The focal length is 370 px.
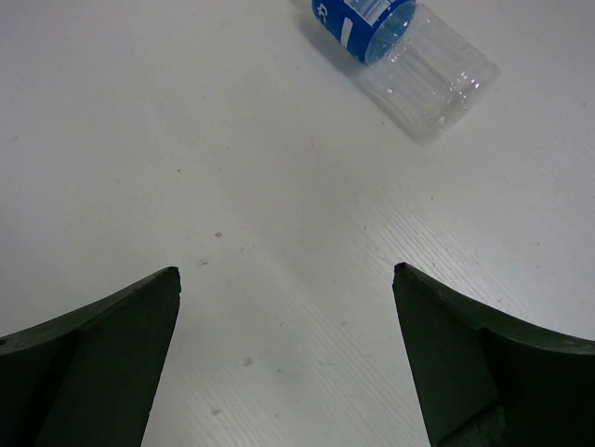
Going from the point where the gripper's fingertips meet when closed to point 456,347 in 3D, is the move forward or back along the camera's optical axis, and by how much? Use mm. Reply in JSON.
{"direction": "back", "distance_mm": 60}

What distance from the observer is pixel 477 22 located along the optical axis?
34.7 cm

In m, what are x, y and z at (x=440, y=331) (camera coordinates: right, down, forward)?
(0.038, 0.028, 0.099)

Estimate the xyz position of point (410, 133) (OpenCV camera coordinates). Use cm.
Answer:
(9.9, -8.3, 32.8)

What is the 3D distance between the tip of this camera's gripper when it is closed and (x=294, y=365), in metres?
0.171

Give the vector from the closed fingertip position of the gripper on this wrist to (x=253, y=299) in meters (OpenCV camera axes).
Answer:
(-0.033, 0.041, 0.156)

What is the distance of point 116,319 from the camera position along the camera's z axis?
9.8 cm

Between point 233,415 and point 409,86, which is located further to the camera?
point 409,86

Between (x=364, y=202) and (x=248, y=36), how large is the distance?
0.197 m

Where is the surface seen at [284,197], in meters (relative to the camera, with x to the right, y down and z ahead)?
(-0.013, -0.025, 0.321)

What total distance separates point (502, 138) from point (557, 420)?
0.319 metres

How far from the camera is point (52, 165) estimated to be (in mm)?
335

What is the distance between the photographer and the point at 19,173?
33.5 centimetres

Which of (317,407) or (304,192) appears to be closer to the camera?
(317,407)

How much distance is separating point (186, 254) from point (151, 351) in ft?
0.661

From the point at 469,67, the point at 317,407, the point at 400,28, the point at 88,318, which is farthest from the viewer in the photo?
the point at 469,67

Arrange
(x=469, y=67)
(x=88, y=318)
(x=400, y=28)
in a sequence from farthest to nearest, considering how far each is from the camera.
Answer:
(x=469, y=67)
(x=400, y=28)
(x=88, y=318)

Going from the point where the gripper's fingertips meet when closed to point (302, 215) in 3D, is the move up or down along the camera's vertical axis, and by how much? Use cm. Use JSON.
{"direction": "up", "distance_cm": 2.8}

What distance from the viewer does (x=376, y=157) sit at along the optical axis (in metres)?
0.325

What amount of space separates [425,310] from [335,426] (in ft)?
0.709

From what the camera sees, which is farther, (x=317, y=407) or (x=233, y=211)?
(x=233, y=211)

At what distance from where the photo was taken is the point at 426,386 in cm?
11.2

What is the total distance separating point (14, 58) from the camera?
35.9 cm

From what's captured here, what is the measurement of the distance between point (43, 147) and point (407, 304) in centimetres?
36.2

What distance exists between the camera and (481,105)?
0.330 m

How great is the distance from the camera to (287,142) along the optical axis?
1.085 ft

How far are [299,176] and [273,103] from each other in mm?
75
